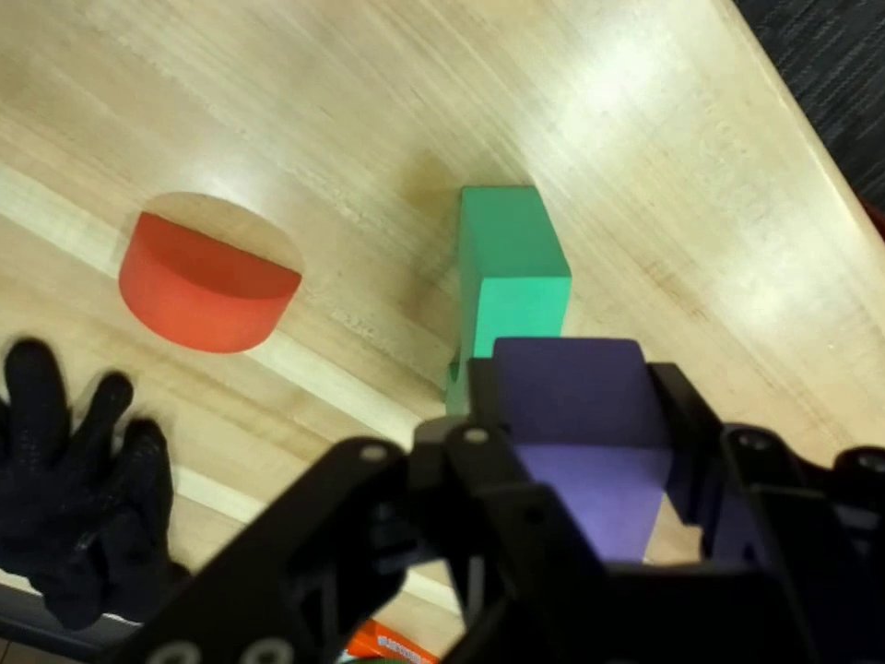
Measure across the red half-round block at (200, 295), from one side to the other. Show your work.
Real span ~ 5.3 cm
Edges: (181, 345), (222, 243)
Span in the image = sqrt((222 - 181)**2 + (345 - 243)**2) = 110 px
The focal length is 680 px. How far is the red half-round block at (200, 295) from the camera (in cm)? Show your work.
Distance from the camera = focal length * real span / span in the image = 680 * 5.3 / 110 = 32.8 cm
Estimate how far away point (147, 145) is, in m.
0.295
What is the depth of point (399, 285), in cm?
35.6
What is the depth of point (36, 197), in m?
0.307
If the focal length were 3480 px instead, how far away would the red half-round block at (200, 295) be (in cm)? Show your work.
Distance from the camera = focal length * real span / span in the image = 3480 * 5.3 / 110 = 167.7 cm
